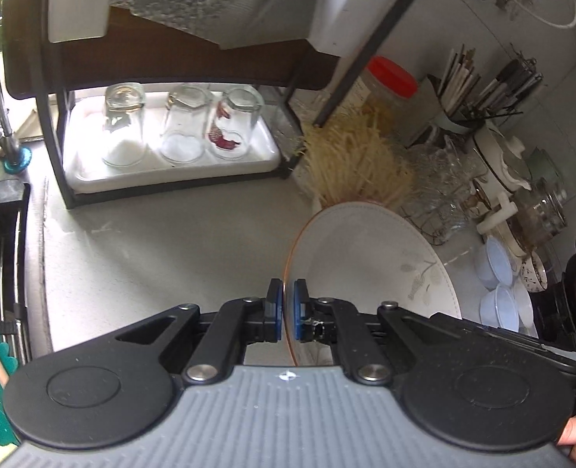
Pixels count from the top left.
- The white counter at (165, 254) nearer to the lens than the surface at (119, 20)? (yes/no)
- No.
- How far from the camera would you say the black dish rack at (50, 137) is? Roughly is fine. Use a full sentence.
- From the lens, the black dish rack at (50, 137) is about 161 millimeters away.
- Looking at this photo, what's the depth of the surface at (415, 38)? Roughly is fine. Use a full sentence.
- In camera coordinates, the surface at (415, 38) has a depth of 391 millimeters.
- Which is the closer of the two, the surface at (401, 164) or the surface at (259, 20)? Use a full sentence.
- Of the surface at (401, 164) and the surface at (259, 20), the one in front from the camera's view is the surface at (259, 20).
- Let me check the distance from the white counter at (165, 254) to the white leaf-pattern plate at (371, 262). Roughly is fine. Use a full sentence.
- The direct distance between the white counter at (165, 254) and the white leaf-pattern plate at (371, 262) works out to 195 millimeters.
